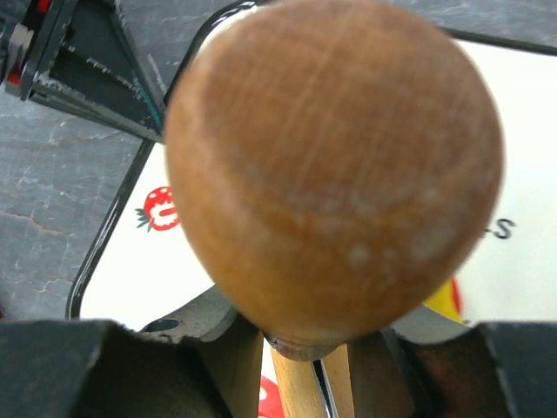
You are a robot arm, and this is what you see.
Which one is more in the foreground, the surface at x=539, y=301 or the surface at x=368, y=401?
the surface at x=368, y=401
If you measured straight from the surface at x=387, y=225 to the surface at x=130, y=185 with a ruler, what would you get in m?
~0.249 metres
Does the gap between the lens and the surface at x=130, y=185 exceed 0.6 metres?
no
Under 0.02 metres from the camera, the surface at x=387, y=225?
no
